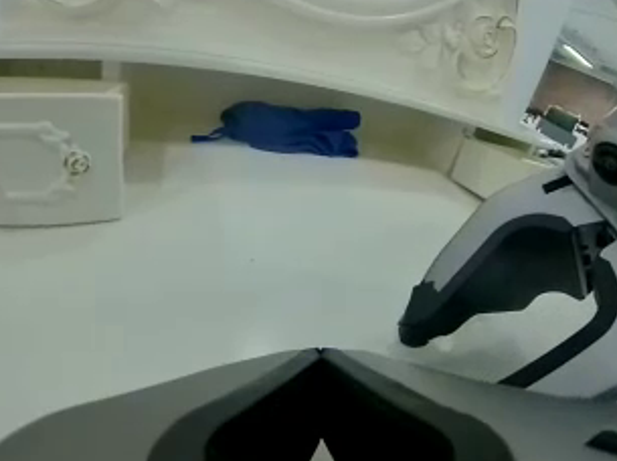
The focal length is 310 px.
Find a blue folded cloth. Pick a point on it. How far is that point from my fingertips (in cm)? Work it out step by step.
Where the fingertips would meet: pixel (343, 334), depth ≈ 11.0 cm
Blue folded cloth: pixel (278, 128), depth ≈ 32.0 cm
Ahead = object depth - fingertip depth = 32.0 - 11.0 = 21.0 cm
Right of the fingertips ≈ -5.5 cm
Down from the fingertips ≈ -12.3 cm
Distance = sqrt(ahead^2 + right^2 + down^2) = sqrt(21.0^2 + (-5.5)^2 + (-12.3)^2) = 25.0 cm
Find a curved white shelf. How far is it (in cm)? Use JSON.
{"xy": [223, 63], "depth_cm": 22.3}
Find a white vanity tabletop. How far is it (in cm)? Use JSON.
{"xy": [79, 308], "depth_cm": 11.4}
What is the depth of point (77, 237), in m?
0.146
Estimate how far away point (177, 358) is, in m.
0.112
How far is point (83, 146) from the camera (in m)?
0.139
